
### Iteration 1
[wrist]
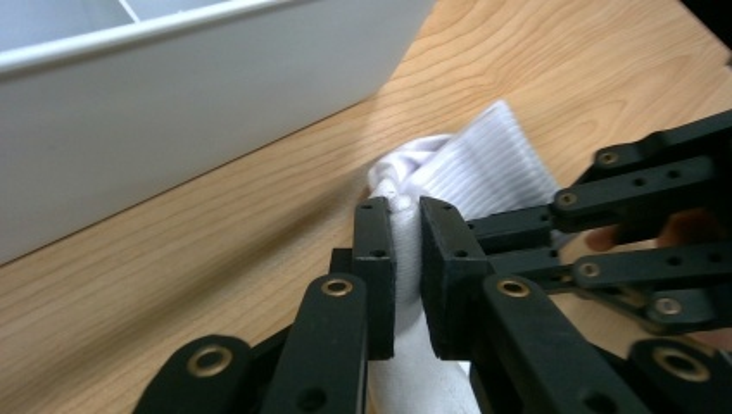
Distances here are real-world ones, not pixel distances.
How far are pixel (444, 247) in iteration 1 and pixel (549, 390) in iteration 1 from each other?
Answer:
They're about 3.9 cm apart.

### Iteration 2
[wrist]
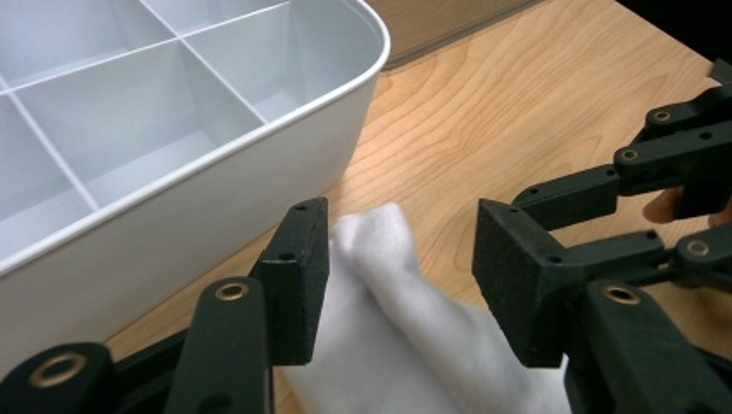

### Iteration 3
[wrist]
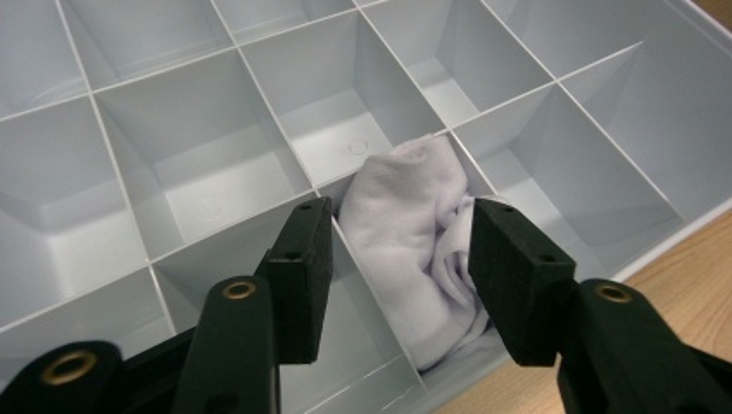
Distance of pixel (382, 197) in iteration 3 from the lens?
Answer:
It's 19.1 cm away.
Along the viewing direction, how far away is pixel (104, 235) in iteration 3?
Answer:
That's 22.9 cm.
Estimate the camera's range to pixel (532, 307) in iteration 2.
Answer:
Maybe 7.5 cm.
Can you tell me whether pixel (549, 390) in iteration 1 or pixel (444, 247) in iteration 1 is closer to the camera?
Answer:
Pixel (549, 390) in iteration 1, I think.
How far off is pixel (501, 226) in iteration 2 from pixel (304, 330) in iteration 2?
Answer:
Just about 5.1 cm.
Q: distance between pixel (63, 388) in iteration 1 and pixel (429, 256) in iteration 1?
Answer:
roughly 14.4 cm
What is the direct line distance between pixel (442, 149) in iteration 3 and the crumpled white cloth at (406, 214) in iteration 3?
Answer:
About 4.1 cm, straight-line.
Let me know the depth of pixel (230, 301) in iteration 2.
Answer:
6.8 cm from the camera.
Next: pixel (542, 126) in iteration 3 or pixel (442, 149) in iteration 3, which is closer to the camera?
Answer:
Pixel (442, 149) in iteration 3 is closer.
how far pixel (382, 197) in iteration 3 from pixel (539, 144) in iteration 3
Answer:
roughly 13.0 cm
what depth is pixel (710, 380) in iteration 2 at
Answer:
Roughly 5.0 cm.
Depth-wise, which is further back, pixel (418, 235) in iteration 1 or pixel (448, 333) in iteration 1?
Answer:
The more distant is pixel (418, 235) in iteration 1.
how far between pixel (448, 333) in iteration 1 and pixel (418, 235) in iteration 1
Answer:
Just about 3.9 cm.
